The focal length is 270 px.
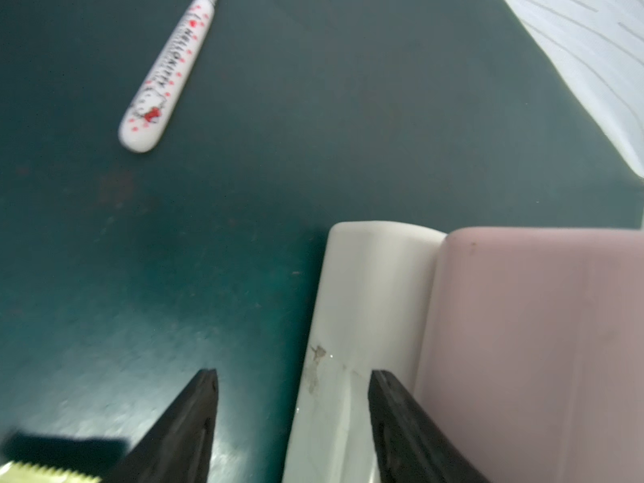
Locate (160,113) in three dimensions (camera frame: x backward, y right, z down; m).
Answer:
(-0.129, -0.082, -0.061)

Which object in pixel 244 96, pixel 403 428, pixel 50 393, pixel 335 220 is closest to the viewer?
pixel 403 428

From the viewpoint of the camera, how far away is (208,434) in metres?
0.087

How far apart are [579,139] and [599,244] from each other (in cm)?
43.6

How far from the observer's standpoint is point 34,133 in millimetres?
109

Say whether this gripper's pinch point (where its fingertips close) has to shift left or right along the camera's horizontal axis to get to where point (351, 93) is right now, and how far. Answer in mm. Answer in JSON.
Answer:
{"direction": "right", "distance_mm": 31}

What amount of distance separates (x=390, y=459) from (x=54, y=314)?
146 millimetres

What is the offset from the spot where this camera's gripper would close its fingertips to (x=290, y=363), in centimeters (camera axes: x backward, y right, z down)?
(-7.4, -1.0, 2.3)

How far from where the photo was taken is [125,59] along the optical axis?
12.7 cm

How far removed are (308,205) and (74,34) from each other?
0.146 meters

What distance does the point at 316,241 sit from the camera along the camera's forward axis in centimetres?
18.4

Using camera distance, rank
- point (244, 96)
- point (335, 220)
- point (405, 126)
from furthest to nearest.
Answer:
point (405, 126) > point (335, 220) > point (244, 96)

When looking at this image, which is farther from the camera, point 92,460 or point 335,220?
point 335,220

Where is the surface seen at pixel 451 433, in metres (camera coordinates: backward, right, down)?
(-0.087, 0.039, 0.054)

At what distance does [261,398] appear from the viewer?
15.9 cm

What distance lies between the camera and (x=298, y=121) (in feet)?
0.592

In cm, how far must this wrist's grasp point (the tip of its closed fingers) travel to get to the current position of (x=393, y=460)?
3.5

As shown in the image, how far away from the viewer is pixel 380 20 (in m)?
0.219

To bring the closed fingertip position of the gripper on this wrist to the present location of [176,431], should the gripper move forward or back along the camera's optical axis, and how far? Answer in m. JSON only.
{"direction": "back", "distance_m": 0.030}

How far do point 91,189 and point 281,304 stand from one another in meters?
0.115

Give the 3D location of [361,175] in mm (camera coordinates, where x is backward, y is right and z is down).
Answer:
(-208, 29, -47)

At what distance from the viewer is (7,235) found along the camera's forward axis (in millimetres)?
103

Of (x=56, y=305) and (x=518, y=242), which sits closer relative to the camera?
(x=518, y=242)

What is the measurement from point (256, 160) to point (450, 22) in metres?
0.236

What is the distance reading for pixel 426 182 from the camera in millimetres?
246

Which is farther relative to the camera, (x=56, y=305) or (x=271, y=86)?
(x=271, y=86)

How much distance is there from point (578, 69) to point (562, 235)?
0.437 metres
